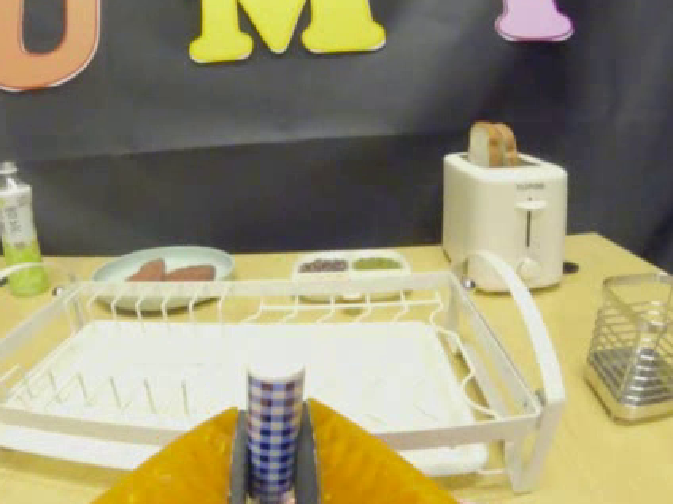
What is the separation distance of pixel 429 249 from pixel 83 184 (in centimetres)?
60.8

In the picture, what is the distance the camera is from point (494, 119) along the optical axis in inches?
34.13

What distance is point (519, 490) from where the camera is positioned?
0.891 ft

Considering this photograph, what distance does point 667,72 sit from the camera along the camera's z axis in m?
0.83

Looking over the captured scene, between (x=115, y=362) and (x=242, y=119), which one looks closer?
(x=115, y=362)

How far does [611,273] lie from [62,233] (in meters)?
0.90

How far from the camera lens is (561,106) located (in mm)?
867

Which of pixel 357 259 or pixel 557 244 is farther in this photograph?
pixel 357 259

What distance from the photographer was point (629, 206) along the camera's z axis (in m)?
0.91

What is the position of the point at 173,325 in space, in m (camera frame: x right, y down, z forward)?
(-0.167, 0.090, 0.510)

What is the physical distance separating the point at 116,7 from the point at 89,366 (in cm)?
71.0

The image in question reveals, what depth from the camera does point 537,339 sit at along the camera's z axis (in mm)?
281

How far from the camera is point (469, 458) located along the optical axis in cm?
29.9

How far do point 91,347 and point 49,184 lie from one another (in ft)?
1.65

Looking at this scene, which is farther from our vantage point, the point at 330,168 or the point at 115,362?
the point at 330,168

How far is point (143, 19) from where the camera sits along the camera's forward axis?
2.473 ft

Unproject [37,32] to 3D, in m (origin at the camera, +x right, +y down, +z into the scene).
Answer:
(-0.531, -0.449, 0.722)

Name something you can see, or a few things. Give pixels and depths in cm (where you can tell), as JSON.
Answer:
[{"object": "spoon", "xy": [275, 401]}, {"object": "small dish", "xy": [351, 265]}, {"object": "white wire dish rack", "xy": [388, 373]}, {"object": "white toaster", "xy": [505, 217], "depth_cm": 57.1}, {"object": "wire basket", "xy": [651, 344]}, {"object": "green-labelled bottle", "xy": [18, 232], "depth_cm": 57.7}]
